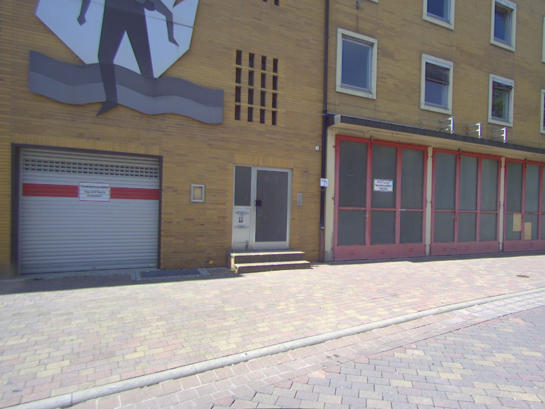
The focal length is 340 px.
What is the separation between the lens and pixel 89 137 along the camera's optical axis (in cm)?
695

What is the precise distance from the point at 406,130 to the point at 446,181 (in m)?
2.79

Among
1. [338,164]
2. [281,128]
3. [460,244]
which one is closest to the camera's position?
[281,128]

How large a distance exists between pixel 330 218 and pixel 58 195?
6.44m

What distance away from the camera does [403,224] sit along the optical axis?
34.4ft

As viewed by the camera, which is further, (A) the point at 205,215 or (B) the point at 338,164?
(B) the point at 338,164

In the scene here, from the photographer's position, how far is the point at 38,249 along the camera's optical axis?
22.7 feet

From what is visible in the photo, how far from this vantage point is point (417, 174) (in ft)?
34.9

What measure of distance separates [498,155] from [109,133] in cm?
1299

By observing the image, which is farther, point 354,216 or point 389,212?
point 389,212

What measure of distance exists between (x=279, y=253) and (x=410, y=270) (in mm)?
3153

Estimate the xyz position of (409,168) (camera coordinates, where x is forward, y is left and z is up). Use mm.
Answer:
(10510, -4371, 1099)

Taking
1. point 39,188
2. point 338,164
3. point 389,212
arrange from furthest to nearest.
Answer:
point 389,212, point 338,164, point 39,188

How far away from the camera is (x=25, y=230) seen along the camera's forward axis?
683cm

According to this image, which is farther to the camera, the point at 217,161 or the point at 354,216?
the point at 354,216

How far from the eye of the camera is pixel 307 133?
9.02 m

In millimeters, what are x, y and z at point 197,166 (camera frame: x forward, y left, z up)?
(7838, 1728, 850)

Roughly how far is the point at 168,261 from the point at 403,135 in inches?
305

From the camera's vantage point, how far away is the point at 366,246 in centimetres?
984

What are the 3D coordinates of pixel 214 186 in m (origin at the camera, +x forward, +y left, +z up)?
(8.00, 1.36, 0.42)

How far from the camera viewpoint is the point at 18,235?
22.2 feet

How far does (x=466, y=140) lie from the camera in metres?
10.8

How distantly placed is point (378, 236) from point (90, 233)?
7601 millimetres
